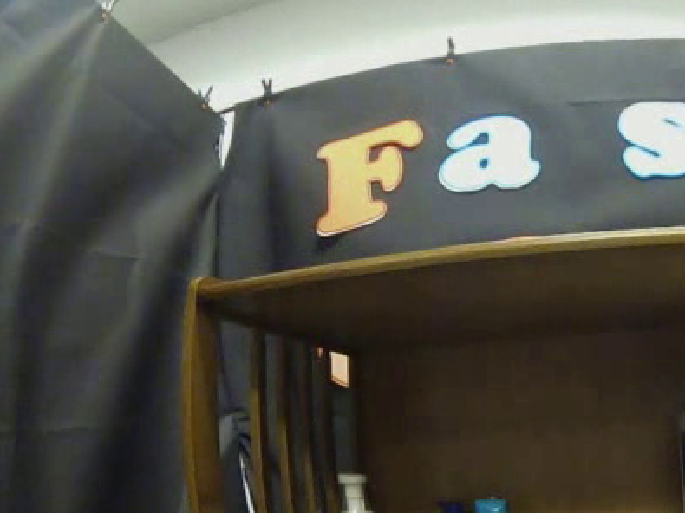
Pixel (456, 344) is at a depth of 0.76 m.
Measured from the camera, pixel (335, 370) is 0.78 m away.
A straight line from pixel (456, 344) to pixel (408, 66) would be 1.17 m long.
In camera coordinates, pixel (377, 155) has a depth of 1.48 m.
